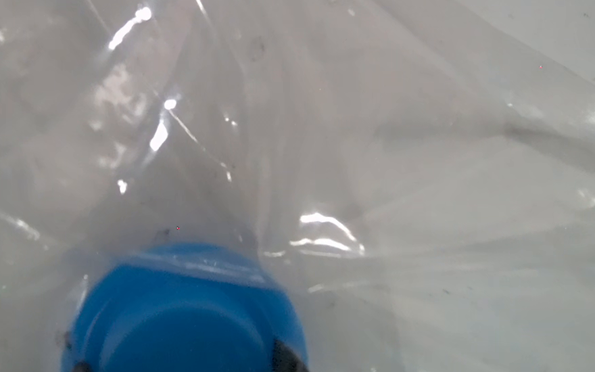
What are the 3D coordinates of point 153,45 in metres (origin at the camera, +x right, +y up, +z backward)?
(-0.034, 0.031, -0.100)

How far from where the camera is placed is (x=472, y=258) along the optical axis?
0.442 ft

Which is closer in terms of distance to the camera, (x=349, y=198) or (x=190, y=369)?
(x=190, y=369)

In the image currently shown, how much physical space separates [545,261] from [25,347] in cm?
13.2

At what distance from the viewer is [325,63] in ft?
0.384

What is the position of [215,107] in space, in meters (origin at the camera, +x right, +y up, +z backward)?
(-0.020, 0.018, -0.107)

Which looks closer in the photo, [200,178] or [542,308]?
[200,178]

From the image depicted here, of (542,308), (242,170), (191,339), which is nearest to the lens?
(191,339)

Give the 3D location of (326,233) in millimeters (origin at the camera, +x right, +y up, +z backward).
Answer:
(6, -10, -119)

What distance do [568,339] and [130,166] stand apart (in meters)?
0.122

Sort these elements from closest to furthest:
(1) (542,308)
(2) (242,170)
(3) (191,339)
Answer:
(3) (191,339)
(2) (242,170)
(1) (542,308)

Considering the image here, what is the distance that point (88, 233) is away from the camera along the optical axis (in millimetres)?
98

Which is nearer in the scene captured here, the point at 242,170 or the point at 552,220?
the point at 242,170

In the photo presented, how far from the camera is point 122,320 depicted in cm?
8.9

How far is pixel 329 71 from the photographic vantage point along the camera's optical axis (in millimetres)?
117

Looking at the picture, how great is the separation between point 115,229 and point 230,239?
27mm

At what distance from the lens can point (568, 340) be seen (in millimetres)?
146

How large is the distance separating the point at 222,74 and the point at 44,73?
0.137 feet

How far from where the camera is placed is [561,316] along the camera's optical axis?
14.5cm

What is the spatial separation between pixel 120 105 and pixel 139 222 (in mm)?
26

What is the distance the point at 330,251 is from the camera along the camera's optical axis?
0.120 metres

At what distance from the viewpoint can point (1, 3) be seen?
0.086 m

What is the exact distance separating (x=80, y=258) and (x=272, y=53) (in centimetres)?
6.5
